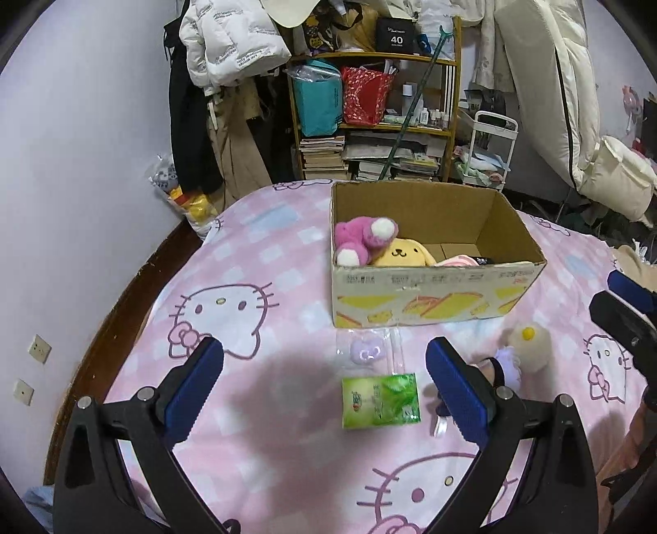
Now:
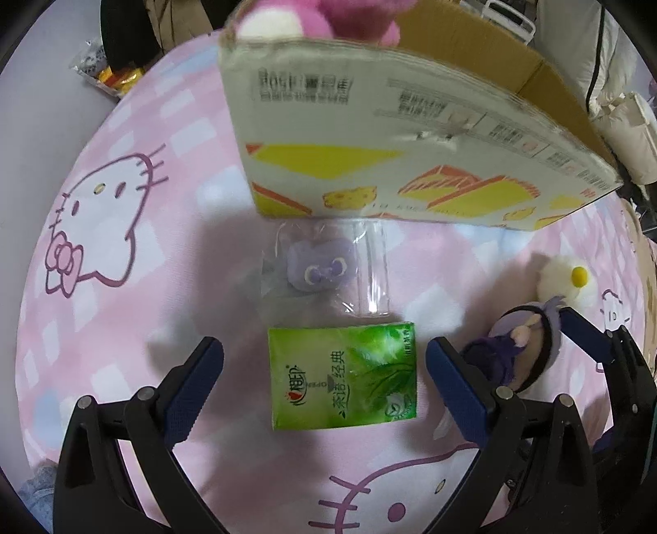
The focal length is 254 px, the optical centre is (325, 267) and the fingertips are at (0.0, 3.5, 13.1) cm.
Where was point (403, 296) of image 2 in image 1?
[412, 365]
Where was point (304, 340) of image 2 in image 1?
[360, 382]
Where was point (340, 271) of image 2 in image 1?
[377, 352]
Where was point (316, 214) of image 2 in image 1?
[364, 326]
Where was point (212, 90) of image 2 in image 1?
[295, 248]
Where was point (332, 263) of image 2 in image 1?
[373, 349]
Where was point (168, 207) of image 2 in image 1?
[282, 320]
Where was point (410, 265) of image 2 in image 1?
[415, 349]
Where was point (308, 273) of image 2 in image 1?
[361, 354]
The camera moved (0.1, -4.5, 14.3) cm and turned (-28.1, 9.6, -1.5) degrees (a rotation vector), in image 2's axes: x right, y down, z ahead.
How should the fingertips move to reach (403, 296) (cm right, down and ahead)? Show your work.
Match in image 1: (412, 365)
Lens distortion: too large to triangulate
Depth ≈ 14.9 cm
Right of the camera ≈ 4.8 cm
Down from the camera ≈ 1.7 cm
From the fingertips = (right, down, depth) − fingertips = (4.8, 1.7, 14.9) − (0.0, 3.5, 13.1) = (4.8, -1.8, 1.8) cm
Would the fingertips close on that exact spot? no
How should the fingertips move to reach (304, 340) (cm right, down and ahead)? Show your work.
Match in image 1: (360, 382)
Lens distortion: too large to triangulate
Depth ≈ 11.5 cm
Right of the camera = (x − centre x) × depth ÷ focal length = (304 − 325) × 11.5 ÷ 254 = -1.0 cm
Down from the camera = (y − centre y) × depth ÷ focal length = (340 − 267) × 11.5 ÷ 254 = 3.3 cm
From the fingertips = (right, down, depth) − fingertips = (-1.0, 3.3, 11.5) − (0.0, 3.5, 13.1) = (-1.0, -0.2, -1.6) cm
Would the fingertips close on that exact spot? yes
